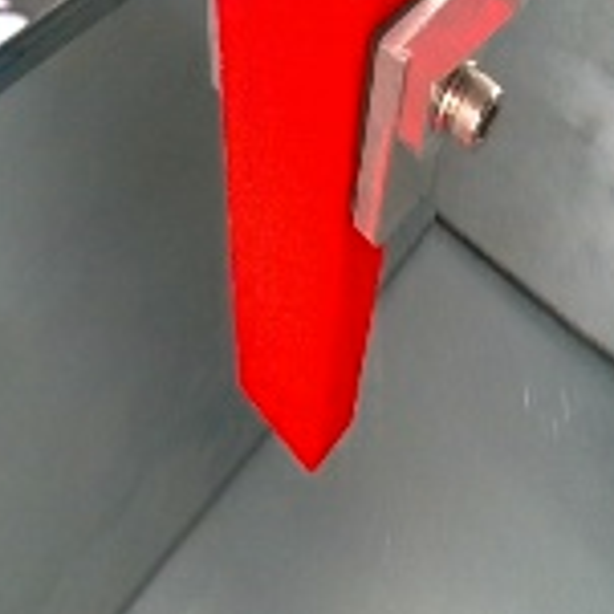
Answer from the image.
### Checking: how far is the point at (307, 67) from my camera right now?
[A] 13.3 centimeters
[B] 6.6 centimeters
[A]

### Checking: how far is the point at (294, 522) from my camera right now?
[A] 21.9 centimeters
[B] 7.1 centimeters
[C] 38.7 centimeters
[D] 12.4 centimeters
[C]

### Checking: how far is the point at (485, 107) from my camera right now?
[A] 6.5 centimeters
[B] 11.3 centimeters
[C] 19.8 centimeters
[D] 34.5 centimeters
[B]

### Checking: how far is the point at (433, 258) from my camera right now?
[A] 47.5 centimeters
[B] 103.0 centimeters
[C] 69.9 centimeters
[A]

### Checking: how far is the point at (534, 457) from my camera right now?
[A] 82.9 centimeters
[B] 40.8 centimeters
[B]

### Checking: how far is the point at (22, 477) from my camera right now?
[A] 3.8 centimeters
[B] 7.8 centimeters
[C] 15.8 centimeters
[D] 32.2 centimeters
[D]

